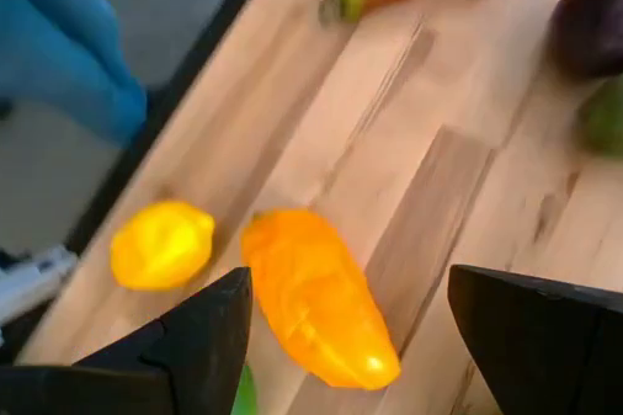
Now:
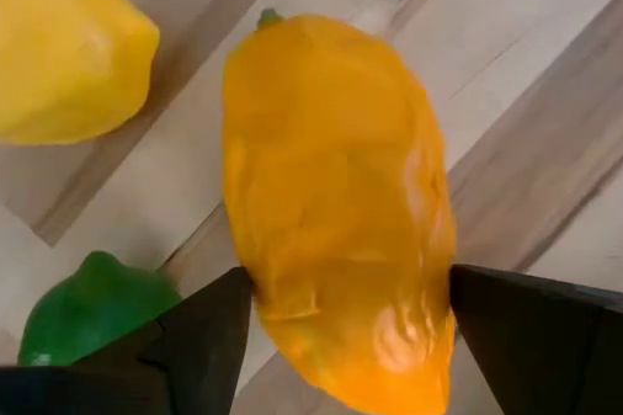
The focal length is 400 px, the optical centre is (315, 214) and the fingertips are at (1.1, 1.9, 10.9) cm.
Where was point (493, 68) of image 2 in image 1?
[380, 198]
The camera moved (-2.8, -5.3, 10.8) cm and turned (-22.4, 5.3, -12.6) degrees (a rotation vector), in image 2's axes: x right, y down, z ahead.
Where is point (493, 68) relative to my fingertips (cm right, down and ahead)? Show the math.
Same point in image 1: (380, 198)
Lens distortion: small
Without the rotation = (380, 198) rotated by (22.4, -5.3, 12.6) degrees = (367, 45)
Parallax in x = 367 − 493 = -126 px
Pixels from centre = 367 − 315 = 52 px
Depth = (focal length × move right − pixels from centre × move ahead) ÷ parallax = (400 × (-2.8) − 52 × 10.8) ÷ (-126) = (-1120 − 561.6) ÷ (-126) = -1681.6 ÷ (-126) = 13.3 cm
Right of the camera = (x − centre x) × depth ÷ focal length = (493 − 315) × 13.3 ÷ 400 = 5.9 cm
Down from the camera = (y − centre y) × depth ÷ focal length = (68 − 214) × 13.3 ÷ 400 = -4.9 cm
From the fingertips = (right, down, depth) − fingertips = (5.9, -4.9, 13.3) − (1.1, 1.9, 10.9) = (4.8, -6.8, 2.4) cm
Would the fingertips close on that exact spot? no
